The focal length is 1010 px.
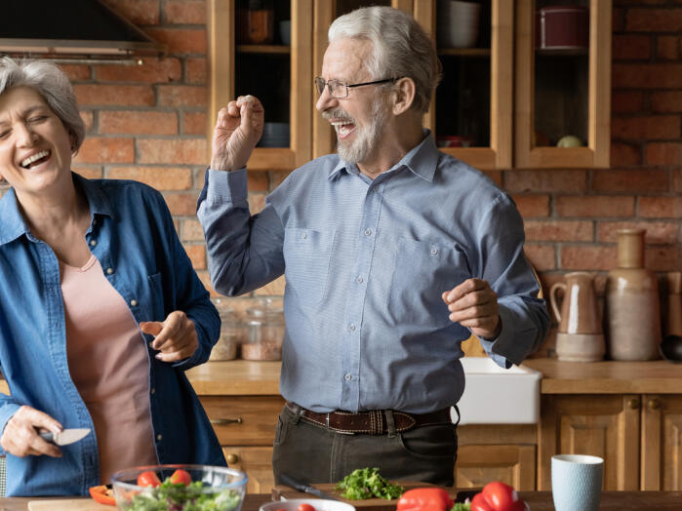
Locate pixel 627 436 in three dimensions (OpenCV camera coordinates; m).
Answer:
(0.83, 0.52, 2.94)

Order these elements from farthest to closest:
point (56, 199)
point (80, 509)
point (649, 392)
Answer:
point (649, 392) > point (56, 199) > point (80, 509)

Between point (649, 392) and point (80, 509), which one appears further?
point (649, 392)

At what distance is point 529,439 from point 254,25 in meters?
1.48

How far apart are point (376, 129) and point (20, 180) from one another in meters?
0.68

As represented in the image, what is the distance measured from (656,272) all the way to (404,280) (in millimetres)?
1845

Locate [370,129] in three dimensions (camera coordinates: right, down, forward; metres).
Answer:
(0.06, -0.25, 1.96)

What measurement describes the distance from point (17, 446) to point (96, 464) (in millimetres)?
208

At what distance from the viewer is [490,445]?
2.88 meters

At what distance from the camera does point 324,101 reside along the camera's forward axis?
196cm

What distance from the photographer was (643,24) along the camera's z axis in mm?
3433

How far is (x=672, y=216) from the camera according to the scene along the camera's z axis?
11.4 ft

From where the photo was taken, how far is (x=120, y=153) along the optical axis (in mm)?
3259

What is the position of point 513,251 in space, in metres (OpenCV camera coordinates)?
(0.33, -0.01, 1.93)

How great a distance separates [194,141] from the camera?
3292mm

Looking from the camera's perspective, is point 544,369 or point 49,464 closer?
point 49,464

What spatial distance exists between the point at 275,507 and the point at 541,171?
2.32m

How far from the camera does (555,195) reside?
11.3ft

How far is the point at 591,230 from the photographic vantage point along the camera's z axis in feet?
11.4

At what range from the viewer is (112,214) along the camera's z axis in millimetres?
1822

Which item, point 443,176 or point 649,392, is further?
point 649,392

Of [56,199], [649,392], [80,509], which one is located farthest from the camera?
[649,392]

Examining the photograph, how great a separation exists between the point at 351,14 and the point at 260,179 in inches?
55.2
